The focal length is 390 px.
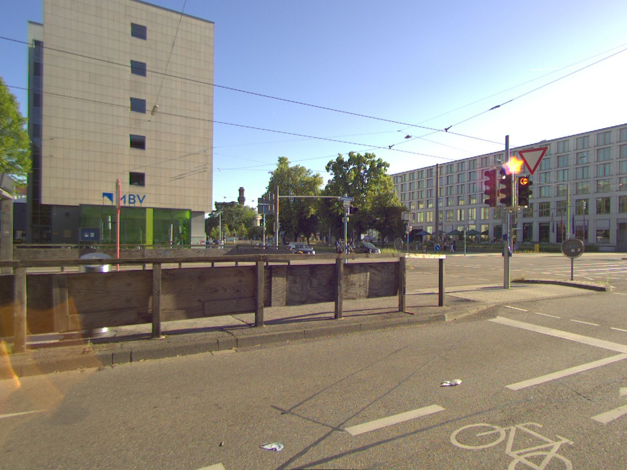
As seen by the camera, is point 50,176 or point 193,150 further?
point 193,150

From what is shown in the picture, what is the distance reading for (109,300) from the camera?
4953 millimetres

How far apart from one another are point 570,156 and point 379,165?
141 feet

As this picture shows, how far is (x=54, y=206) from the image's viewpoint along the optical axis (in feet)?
111

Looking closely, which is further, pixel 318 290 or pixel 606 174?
pixel 606 174

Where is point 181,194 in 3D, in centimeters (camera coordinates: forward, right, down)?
(3837, -1291, -377)

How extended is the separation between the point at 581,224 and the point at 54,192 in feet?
265

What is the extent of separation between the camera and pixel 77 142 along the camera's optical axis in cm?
3436

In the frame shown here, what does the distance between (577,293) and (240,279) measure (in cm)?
931

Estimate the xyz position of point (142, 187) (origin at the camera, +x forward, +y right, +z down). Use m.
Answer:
(36.75, -15.98, -4.23)

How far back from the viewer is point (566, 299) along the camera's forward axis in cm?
904

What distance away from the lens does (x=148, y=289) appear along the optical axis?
5141 millimetres

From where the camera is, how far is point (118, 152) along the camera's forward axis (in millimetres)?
35813

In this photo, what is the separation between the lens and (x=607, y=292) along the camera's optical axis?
10.4 metres

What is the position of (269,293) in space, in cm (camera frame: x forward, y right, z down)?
(597, -67, 87)

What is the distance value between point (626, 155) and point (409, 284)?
8017 centimetres

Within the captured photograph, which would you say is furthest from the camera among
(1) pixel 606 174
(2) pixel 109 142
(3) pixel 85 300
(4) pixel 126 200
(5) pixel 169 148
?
(1) pixel 606 174

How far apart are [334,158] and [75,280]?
62184 millimetres

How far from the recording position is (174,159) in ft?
125

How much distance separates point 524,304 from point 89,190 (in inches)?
1427

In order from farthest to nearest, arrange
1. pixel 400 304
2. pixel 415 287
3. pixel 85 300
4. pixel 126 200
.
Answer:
pixel 126 200
pixel 415 287
pixel 400 304
pixel 85 300

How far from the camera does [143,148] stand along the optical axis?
36791 millimetres

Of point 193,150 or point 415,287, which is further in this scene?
point 193,150
